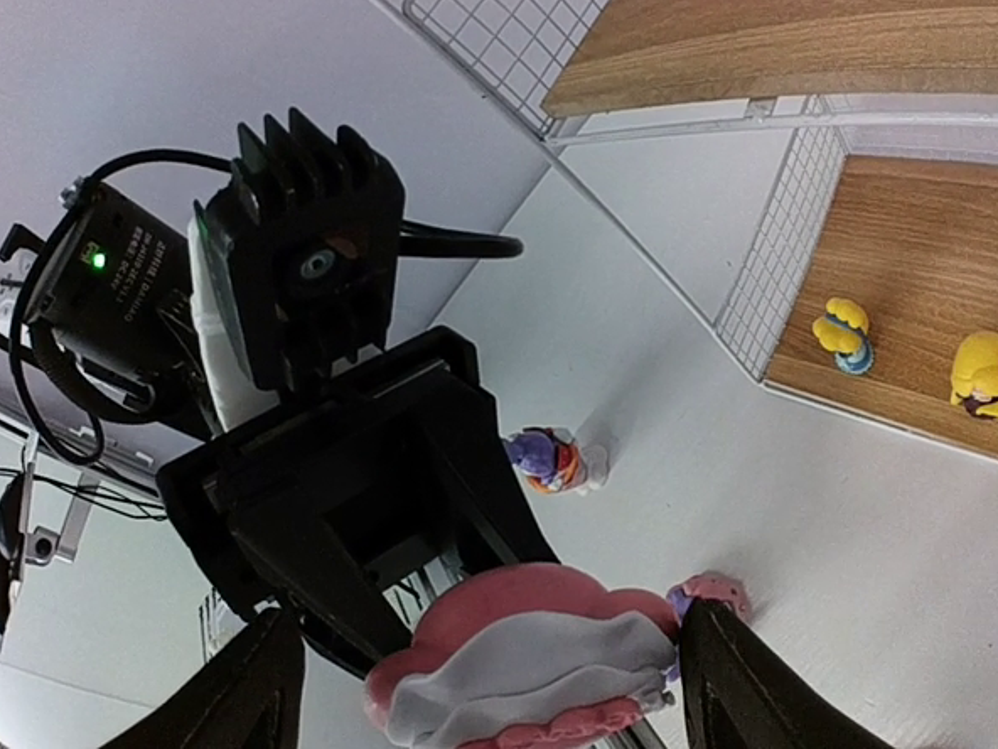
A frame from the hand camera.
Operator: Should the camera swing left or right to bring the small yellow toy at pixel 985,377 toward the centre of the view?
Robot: right
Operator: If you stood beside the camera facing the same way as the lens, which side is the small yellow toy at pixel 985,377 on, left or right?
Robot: right
